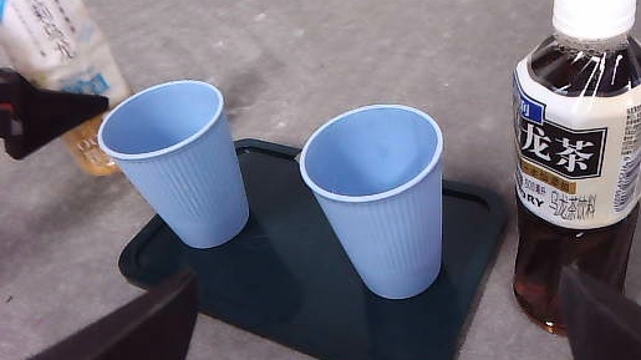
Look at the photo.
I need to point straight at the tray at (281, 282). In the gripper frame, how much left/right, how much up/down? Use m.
left 0.067 m; down 0.152 m
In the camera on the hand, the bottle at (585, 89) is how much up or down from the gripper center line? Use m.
up 0.015 m
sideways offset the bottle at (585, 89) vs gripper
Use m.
right 0.081 m
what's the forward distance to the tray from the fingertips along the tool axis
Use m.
approximately 0.226 m
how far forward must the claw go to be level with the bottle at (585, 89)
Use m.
approximately 0.112 m
